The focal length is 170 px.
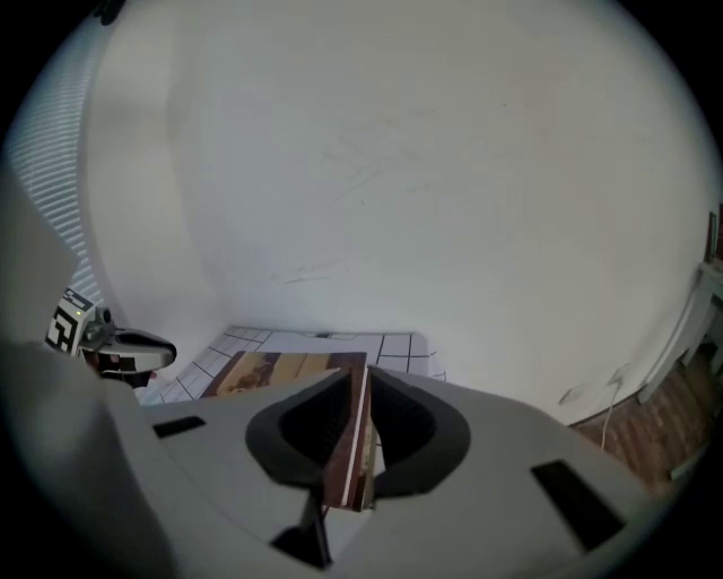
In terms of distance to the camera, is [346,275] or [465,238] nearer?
[465,238]

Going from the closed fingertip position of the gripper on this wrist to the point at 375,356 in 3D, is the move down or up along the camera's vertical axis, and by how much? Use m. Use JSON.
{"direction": "down", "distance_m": 0.064}

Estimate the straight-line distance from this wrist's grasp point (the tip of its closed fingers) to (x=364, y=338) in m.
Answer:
0.22

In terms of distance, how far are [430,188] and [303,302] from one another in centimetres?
30.3

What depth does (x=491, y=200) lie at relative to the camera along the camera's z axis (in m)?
0.17

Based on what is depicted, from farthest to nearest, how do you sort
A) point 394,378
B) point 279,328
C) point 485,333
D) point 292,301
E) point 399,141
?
point 279,328, point 292,301, point 485,333, point 399,141, point 394,378

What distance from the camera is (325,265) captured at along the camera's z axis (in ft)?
0.94

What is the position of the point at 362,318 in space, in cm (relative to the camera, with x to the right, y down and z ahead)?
(-0.1, 5.9, 31.6)

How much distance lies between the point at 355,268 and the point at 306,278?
0.335 ft

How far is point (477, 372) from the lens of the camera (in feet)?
0.98

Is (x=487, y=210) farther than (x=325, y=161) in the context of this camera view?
No

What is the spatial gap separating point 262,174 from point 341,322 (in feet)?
1.02

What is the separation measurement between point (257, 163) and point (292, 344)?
0.36 meters

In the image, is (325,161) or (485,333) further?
(485,333)

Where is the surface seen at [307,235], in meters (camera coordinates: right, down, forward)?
(-0.091, -0.086, 0.270)

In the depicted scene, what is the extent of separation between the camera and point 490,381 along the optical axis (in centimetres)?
29.8

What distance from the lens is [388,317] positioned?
0.30 m

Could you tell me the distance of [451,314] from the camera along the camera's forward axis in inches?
10.31

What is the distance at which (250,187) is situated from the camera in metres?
0.25

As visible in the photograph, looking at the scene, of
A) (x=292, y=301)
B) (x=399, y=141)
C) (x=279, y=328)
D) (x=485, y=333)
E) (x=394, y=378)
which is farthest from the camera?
(x=279, y=328)

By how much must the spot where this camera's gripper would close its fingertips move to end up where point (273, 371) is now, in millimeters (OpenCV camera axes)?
(-117, 65, 102)

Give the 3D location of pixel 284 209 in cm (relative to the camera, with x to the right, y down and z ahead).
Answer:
(-13.3, -13.1, 25.9)

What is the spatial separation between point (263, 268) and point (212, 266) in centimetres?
22.2

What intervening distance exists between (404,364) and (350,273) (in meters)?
0.17

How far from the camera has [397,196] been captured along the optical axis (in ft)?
0.68

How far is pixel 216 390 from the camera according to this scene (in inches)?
7.30

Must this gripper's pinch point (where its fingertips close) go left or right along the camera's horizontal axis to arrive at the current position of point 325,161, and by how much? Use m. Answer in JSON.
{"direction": "left", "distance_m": 0.045}
